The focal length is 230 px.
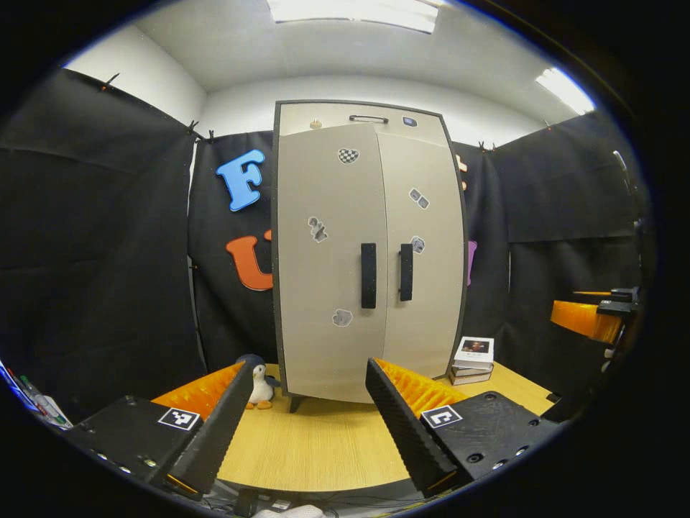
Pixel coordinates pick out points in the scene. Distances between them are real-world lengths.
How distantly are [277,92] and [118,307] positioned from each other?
1619 mm

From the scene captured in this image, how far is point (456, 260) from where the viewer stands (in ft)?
1.74

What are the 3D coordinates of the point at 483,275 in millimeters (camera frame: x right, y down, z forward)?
(763, 95, 1093)

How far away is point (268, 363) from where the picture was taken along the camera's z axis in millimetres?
1050

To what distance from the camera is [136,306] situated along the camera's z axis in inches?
23.01

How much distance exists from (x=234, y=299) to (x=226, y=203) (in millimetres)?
555

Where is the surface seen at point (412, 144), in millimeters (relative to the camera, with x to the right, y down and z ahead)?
(176, -318, 487)

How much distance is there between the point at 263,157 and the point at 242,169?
0.13 metres

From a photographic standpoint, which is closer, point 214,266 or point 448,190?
point 448,190

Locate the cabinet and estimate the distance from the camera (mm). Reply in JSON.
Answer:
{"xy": [367, 252], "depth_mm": 451}

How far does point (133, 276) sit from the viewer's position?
584 mm

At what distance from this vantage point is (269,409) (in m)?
0.59

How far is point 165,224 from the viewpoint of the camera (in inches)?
30.53

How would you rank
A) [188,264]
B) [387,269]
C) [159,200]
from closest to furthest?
1. [387,269]
2. [159,200]
3. [188,264]

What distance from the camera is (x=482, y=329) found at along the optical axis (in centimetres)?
109.9

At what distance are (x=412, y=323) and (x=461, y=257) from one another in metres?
0.22

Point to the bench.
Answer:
(317, 453)

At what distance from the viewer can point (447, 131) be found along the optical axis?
54.0cm

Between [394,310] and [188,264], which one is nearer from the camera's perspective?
[394,310]
